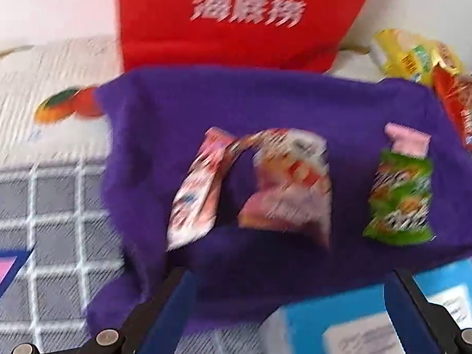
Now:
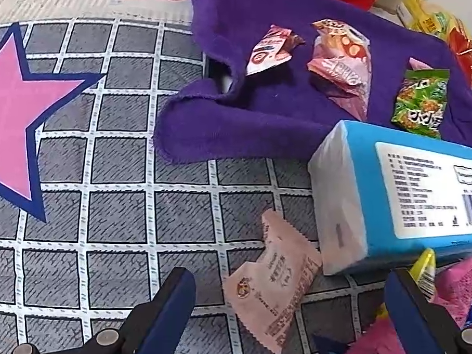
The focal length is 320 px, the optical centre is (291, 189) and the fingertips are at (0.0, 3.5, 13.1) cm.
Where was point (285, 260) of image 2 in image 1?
out of view
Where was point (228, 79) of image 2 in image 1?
[145, 273]
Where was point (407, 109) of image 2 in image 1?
[382, 215]
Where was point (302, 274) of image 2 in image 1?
out of view
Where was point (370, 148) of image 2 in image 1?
[317, 343]
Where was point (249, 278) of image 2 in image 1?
out of view
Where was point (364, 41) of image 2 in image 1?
[316, 152]
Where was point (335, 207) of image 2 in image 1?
out of view
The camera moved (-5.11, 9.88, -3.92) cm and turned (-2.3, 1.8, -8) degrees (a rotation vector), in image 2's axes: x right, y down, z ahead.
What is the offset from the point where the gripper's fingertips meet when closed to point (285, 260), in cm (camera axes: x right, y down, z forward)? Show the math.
In image 1: out of view, so can't triangulate
Estimated depth ≈ 17.6 cm
Right of the camera = (x − centre x) × depth ÷ focal length = (285 − 291) × 17.6 ÷ 320 = -0.3 cm
Down from the camera = (y − centre y) × depth ÷ focal length = (260 − 189) × 17.6 ÷ 320 = 3.9 cm
Offset = (right, down, depth) − fingertips = (-0.3, 3.9, 17.6) − (0.0, 3.5, 13.1) = (-0.3, 0.4, 4.5) cm
Between the fingers? no
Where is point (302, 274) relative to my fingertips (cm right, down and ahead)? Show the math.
In image 1: out of view, so can't triangulate
Estimated depth ≈ 18.4 cm
Right of the camera ≈ 0.6 cm
Down from the camera ≈ 5.1 cm
Offset = (right, down, depth) − fingertips = (0.6, 5.1, 18.4) − (0.0, 3.5, 13.1) = (0.6, 1.6, 5.3) cm
Between the fingers? no
